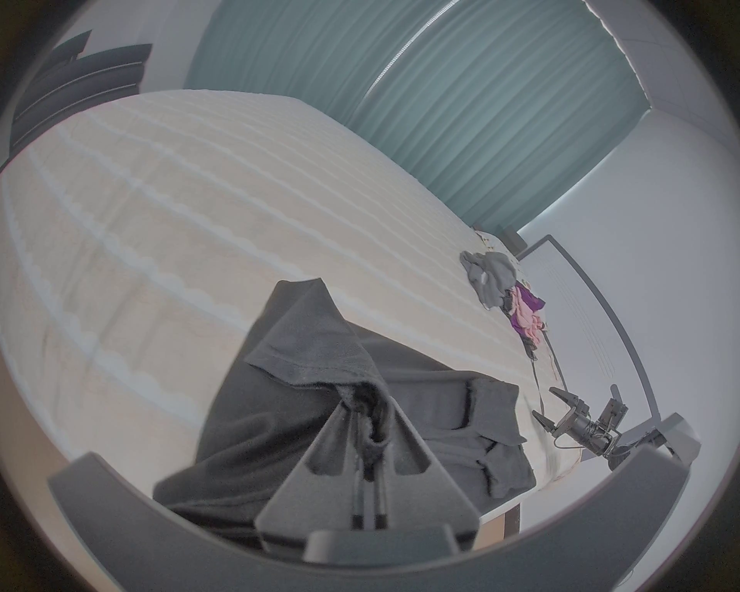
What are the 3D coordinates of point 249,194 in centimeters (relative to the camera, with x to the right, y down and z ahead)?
(-15.7, -13.4, 22.1)

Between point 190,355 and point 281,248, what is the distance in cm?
14.2

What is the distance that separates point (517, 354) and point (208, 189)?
2.577 ft

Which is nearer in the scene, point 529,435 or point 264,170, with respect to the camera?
point 264,170

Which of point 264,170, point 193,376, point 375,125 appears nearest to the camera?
point 193,376

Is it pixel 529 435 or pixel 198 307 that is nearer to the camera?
pixel 198 307

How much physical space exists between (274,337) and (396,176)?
87.0 centimetres

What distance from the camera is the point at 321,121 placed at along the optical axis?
738mm

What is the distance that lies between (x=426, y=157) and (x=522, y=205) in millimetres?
937

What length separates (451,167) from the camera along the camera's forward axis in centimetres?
128.7

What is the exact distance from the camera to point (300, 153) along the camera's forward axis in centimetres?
37.4

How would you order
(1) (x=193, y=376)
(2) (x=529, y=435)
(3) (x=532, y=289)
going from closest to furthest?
(1) (x=193, y=376) < (2) (x=529, y=435) < (3) (x=532, y=289)

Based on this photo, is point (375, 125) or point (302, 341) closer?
point (302, 341)

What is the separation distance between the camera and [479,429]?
20.3cm

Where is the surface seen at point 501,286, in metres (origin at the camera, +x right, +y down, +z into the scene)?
(0.372, -0.028, 0.499)

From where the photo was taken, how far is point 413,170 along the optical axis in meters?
1.358

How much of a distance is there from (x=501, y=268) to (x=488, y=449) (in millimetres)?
505

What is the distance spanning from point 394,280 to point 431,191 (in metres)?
1.478

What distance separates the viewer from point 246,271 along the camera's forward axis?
17.0 cm

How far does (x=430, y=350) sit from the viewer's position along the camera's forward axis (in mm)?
270

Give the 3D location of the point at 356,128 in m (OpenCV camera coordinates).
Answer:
(-0.094, -1.212, 1.169)

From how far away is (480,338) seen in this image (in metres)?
0.391

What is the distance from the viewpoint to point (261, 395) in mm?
119
